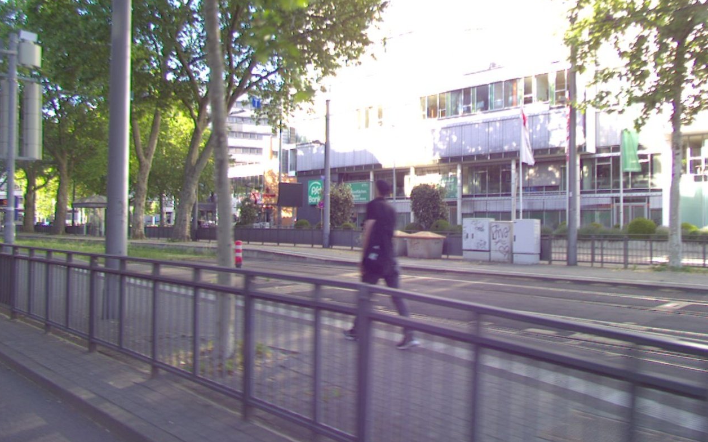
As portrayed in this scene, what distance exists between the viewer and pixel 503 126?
4463cm

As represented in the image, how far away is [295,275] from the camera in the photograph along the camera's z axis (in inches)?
600

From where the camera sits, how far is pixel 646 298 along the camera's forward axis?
35.0 feet

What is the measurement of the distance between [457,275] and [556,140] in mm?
29913

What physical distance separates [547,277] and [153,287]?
29.2ft

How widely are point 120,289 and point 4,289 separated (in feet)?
8.69

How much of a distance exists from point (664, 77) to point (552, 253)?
6.21 metres

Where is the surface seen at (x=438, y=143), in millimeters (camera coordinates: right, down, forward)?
(7634, -6758, 49463)

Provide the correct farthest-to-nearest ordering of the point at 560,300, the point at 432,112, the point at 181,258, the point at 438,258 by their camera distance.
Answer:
the point at 432,112, the point at 181,258, the point at 438,258, the point at 560,300

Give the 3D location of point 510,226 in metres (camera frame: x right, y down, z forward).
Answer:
(5.20, 0.17, 18.25)

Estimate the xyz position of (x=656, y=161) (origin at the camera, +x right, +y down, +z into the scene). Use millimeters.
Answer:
(21360, -4075, 37760)

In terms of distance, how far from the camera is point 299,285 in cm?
1276

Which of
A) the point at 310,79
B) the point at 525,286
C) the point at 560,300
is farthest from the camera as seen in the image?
the point at 525,286

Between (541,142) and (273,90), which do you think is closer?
(273,90)

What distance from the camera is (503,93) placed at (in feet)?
146

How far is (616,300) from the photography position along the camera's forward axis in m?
10.3

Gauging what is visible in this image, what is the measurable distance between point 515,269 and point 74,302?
37.3ft

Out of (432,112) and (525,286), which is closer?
(525,286)

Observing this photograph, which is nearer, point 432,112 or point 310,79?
point 310,79

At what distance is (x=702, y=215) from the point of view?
35.3m

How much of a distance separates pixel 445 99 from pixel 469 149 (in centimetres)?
530

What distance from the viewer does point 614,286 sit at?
12039 mm

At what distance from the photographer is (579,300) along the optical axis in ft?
33.5
